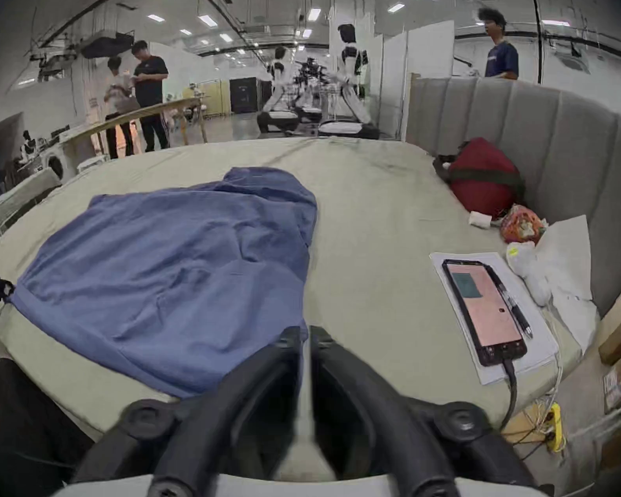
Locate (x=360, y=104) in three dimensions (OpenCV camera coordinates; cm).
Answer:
(57.8, -160.5, 211.8)

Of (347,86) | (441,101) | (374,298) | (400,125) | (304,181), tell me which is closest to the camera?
(374,298)

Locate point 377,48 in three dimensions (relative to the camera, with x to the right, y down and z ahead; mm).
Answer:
(1271, -3629, 2847)

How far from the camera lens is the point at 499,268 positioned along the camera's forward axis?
0.881 feet

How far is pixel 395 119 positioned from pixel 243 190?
3.44 metres

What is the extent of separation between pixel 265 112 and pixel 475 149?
12.059ft

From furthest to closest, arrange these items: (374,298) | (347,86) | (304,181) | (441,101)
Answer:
(347,86), (441,101), (304,181), (374,298)

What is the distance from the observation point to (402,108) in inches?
104.35

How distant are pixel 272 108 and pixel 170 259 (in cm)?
394.3

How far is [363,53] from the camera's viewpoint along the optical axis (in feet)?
5.61

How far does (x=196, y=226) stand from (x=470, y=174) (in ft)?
1.96

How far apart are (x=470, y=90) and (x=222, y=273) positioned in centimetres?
84.7

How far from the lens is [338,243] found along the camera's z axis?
337 millimetres

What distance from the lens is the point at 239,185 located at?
16.99 inches

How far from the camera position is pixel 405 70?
2303 millimetres

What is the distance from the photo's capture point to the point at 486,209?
393 millimetres

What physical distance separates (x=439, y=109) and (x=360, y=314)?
0.86 meters

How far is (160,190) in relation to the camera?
1.635 ft

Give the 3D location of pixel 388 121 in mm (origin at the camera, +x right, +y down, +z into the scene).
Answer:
(1305, -2084, 3142)

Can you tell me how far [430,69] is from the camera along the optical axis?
1.81m

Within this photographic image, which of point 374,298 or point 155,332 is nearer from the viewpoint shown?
point 155,332

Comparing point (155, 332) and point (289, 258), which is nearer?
point (155, 332)

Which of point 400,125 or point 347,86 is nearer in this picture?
point 347,86
